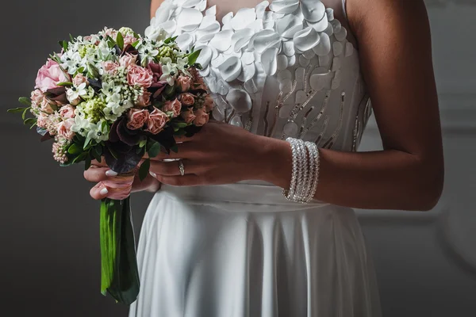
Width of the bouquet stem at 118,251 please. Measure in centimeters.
Close to 4.1 centimeters.
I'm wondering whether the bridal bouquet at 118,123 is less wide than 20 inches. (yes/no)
yes
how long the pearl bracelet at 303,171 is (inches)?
About 2.8 inches, I think.
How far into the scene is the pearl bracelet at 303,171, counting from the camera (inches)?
About 39.5 inches from the camera.
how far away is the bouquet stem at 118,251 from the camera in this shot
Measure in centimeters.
Looks like 102.2 centimeters.
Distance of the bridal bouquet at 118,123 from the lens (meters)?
0.906 meters, roughly.
